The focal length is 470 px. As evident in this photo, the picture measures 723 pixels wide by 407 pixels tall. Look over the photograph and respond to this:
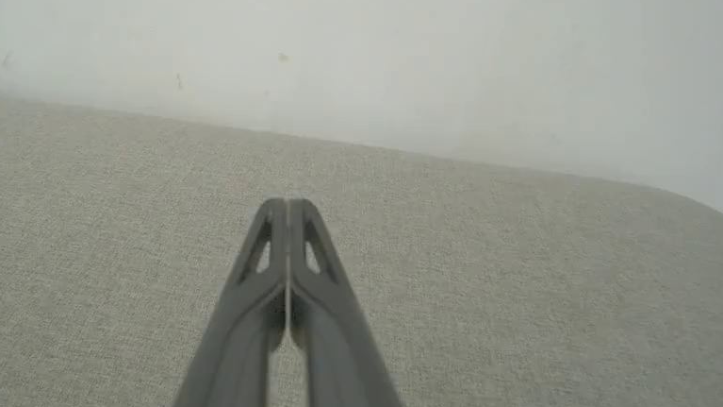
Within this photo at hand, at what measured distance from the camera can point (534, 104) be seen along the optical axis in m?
0.553

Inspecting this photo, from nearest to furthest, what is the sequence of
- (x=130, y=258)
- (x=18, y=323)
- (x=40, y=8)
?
(x=18, y=323) < (x=130, y=258) < (x=40, y=8)

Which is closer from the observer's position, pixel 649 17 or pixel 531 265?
pixel 531 265

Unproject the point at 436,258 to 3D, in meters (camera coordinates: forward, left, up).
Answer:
(0.327, -0.050, -0.037)

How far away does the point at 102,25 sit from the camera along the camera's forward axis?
505 mm

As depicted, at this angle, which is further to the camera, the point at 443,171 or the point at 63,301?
the point at 443,171

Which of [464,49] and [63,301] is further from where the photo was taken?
[464,49]

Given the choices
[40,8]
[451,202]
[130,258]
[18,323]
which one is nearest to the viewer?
[18,323]

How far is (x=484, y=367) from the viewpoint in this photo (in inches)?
10.01

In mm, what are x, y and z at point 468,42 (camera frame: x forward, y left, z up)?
(514, -114, 173)

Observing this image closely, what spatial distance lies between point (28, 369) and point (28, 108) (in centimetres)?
34.4

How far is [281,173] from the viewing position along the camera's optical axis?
0.386 metres

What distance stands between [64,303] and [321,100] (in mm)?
386

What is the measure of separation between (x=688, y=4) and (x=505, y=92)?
18.4 cm

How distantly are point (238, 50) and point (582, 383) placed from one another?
1.494 ft

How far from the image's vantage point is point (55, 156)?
35.2 cm

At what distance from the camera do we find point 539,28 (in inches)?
19.93

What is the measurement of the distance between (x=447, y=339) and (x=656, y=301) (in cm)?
16.0

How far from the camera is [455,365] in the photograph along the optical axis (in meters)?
0.250

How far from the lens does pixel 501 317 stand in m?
0.291

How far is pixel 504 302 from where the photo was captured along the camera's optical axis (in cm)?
30.3

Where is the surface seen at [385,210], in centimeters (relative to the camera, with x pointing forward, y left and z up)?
(36.5, -1.8, -0.5)

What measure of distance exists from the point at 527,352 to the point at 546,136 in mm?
365
